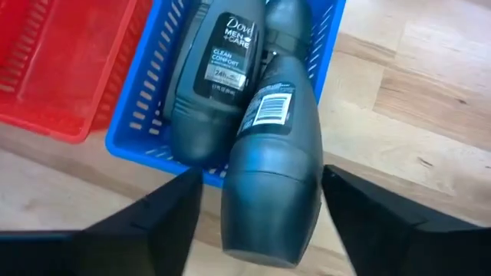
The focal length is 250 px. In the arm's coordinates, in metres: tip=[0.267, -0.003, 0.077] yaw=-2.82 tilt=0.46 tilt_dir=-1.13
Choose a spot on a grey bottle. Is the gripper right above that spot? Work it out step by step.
Grey bottle: pixel (272, 154)
Where the gripper would land: (268, 180)
Error right in the image ~ 0.002 m
Error up in the image ~ 0.011 m
Image right, in the arm's axes = (cos(yaw), sin(yaw)) = (cos(-2.82), sin(-2.82)) = (-0.949, -0.316)
Image up, in the arm's axes = (-sin(yaw), cos(yaw)) = (0.316, -0.949)
Move = error right * image right + error up * image up = 0.002 * (-0.949, -0.316) + 0.011 * (0.316, -0.949) = (0.002, -0.011) m
New position = tip + move = (0.267, -0.003) + (0.002, -0.011) = (0.269, -0.014) m
Distance to move = sqrt(0.002**2 + (-0.011)**2) = 0.011 m
Lined up (within 0.02 m)? 0.011 < 0.02, so yes
